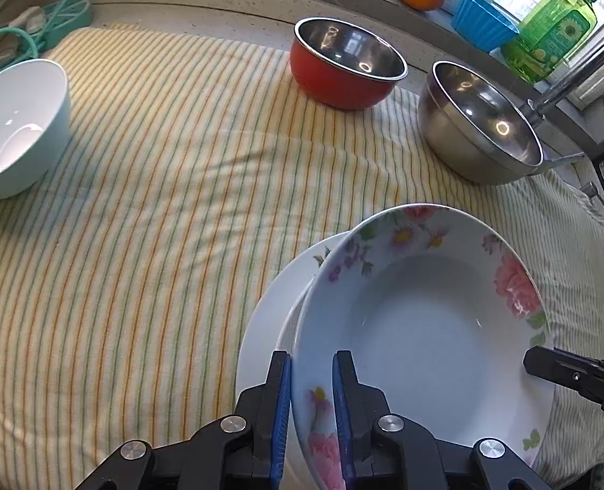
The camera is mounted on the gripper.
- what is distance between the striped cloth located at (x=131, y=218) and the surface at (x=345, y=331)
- 153 mm
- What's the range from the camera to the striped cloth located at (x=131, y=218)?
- 197 mm
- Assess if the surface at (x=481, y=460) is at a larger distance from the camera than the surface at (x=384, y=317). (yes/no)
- no
